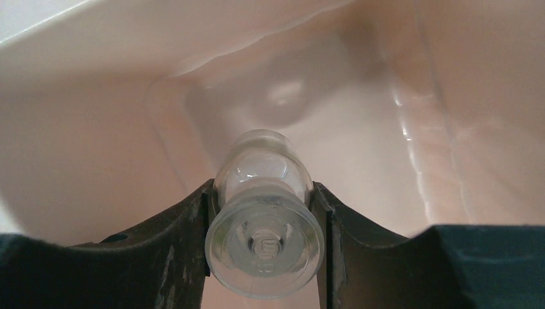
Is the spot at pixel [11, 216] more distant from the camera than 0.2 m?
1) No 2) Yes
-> 1)
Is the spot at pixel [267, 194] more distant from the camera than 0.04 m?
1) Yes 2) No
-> 1)
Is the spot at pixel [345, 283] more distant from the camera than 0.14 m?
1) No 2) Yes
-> 1)
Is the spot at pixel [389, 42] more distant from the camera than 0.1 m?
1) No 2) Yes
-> 2)
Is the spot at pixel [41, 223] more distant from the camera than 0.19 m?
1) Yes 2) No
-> 2)
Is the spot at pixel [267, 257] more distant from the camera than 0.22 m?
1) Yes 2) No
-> 2)
